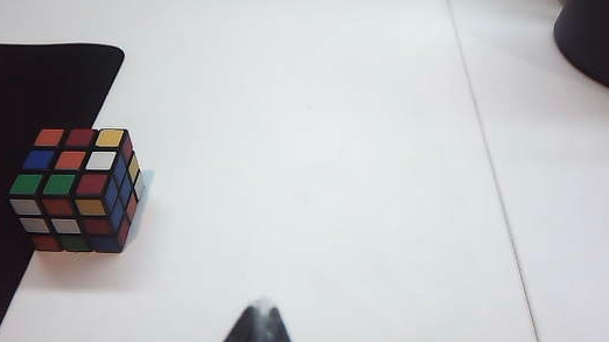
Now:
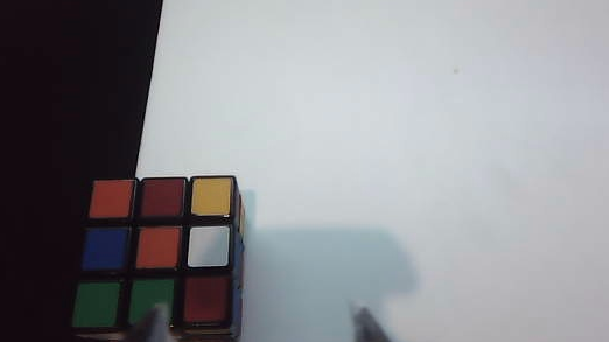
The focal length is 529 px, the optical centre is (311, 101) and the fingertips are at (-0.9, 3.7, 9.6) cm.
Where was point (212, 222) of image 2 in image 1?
[106, 149]
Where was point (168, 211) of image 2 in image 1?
[81, 143]
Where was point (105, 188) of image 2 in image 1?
[47, 132]
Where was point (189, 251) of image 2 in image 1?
[88, 162]
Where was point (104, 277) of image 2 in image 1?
[34, 172]
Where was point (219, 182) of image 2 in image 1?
[115, 131]
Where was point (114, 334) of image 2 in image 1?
[33, 200]
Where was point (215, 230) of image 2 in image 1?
[107, 153]
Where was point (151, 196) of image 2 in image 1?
[73, 136]
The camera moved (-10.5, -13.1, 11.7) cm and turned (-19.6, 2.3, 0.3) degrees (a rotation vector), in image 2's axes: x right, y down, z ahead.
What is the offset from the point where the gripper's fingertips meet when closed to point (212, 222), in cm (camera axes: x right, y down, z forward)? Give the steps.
Same point in image 1: (106, 149)
Lens distortion: small
Corrected for the turn = (106, 149) rotated by (19.6, -2.3, -0.3) degrees = (75, -35)
Parallax in y = -35 − 222 = -257 px
Pixels from centre = -35 − 101 = -136 px
Depth = (focal length × move down − pixels from centre × move ahead) / parallax = (529 × (-13.1) − (-136) × 11.7) / (-257) = (-6929.9 − (-1591.2)) / (-257) = -5338.7 / (-257) = 20.8 cm
Right of the camera = (x − centre x) × depth / focal length = (212 − 311) × 20.8 / 529 = -3.9 cm
Down from the camera = (y − centre y) × depth / focal length = (222 − 101) × 20.8 / 529 = 4.8 cm
Offset = (right, down, depth) − fingertips = (-3.9, 4.8, 20.8) − (-0.9, 3.7, 9.6) = (-3.0, 1.1, 11.2) cm
If I closed now, would that point be between the fingertips? no
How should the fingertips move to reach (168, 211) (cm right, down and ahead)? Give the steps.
Same point in image 1: (81, 143)
Lens distortion: small
Corrected for the turn = (81, 143) rotated by (19.6, -2.3, -0.3) degrees = (47, -41)
Parallax in y = -41 − 211 = -252 px
Pixels from centre = -41 − 101 = -142 px
Depth = (focal length × move down − pixels from centre × move ahead) / parallax = (529 × (-13.1) − (-142) × 11.7) / (-252) = (-6929.9 − (-1661.4)) / (-252) = -5268.5 / (-252) = 20.9 cm
Right of the camera = (x − centre x) × depth / focal length = (168 − 311) × 20.9 / 529 = -5.6 cm
Down from the camera = (y − centre y) × depth / focal length = (211 − 101) × 20.9 / 529 = 4.3 cm
Offset = (right, down, depth) − fingertips = (-5.6, 4.3, 20.9) − (-0.9, 3.7, 9.6) = (-4.7, 0.6, 11.3) cm
If I closed now, would that point be between the fingertips? no
